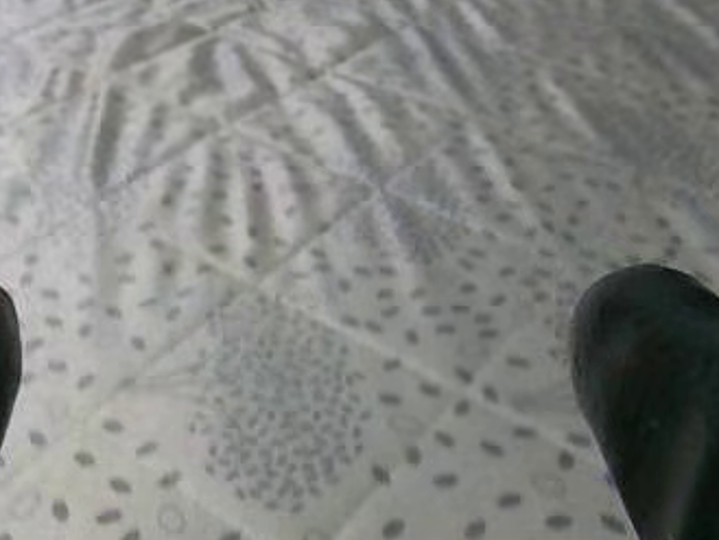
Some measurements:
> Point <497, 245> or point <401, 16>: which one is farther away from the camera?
point <401, 16>
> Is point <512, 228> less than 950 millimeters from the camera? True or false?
true
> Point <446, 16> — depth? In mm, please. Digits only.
616
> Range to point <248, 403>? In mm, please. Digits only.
323
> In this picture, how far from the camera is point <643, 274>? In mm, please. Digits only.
103
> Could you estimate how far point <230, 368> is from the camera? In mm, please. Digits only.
334
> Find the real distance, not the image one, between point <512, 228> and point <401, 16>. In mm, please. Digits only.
247
